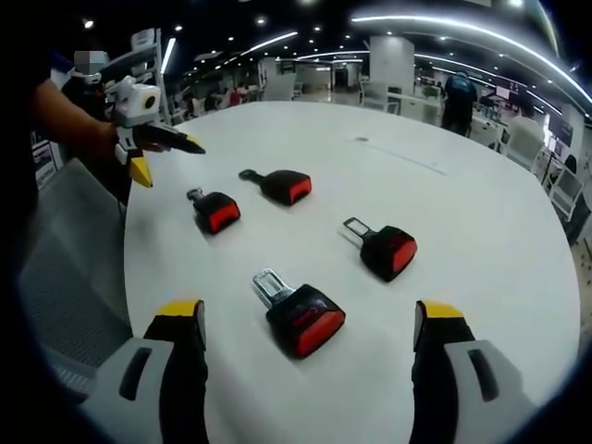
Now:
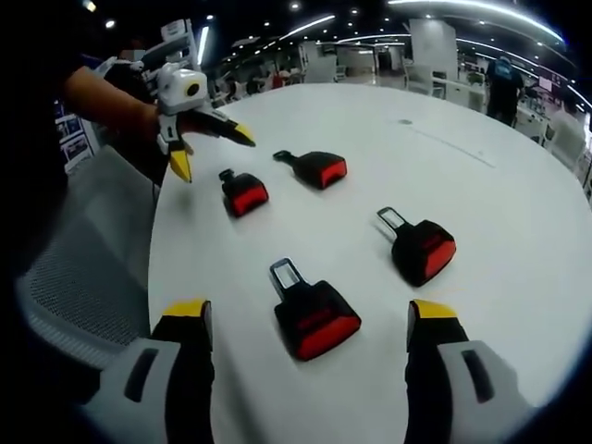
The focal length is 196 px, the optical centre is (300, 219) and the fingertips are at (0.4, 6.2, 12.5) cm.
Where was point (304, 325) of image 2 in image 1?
[299, 322]
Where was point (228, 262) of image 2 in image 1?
[210, 277]
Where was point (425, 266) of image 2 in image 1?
[392, 264]
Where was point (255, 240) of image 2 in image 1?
[233, 256]
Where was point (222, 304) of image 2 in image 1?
[210, 316]
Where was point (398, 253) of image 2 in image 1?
[367, 255]
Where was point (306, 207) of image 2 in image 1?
[276, 222]
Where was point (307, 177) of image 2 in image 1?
[274, 194]
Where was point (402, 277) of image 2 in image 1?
[373, 275]
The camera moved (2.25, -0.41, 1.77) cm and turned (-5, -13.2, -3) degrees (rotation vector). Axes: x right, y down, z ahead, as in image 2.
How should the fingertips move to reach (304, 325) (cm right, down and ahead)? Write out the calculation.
Match in image 1: (299, 322)
Lens distortion: small
Without the rotation = (299, 322) rotated by (5, 13.2, 3) degrees = (339, 304)
Parallax in x = 339 - 304 = 35 px
Pixels from centre = 339 - 300 = 39 px
Depth = (focal length × move right - pixels from centre × move ahead) / parallax = (196 × 2.25 - 39 × 1.77) / 35 = (441 - 69.03) / 35 = 371.97 / 35 = 10.6 cm
Right of the camera ≈ 0.2 cm
Down from the camera ≈ 6.4 cm
From the fingertips = (right, down, depth) - fingertips = (0.2, 6.4, 10.6) - (0.4, 6.2, 12.5) = (-0.2, 0.2, -1.9) cm
Would closing now pinch that exact spot? yes
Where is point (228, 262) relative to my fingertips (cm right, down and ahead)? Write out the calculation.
Match in image 1: (210, 277)
Lens distortion: too large to triangulate
Depth by eye ≈ 20.2 cm
Right of the camera ≈ -7.9 cm
Down from the camera ≈ 4.7 cm
From the fingertips = (right, down, depth) - fingertips = (-7.9, 4.7, 20.2) - (0.4, 6.2, 12.5) = (-8.3, -1.5, 7.7) cm
Would closing now pinch that exact spot? no
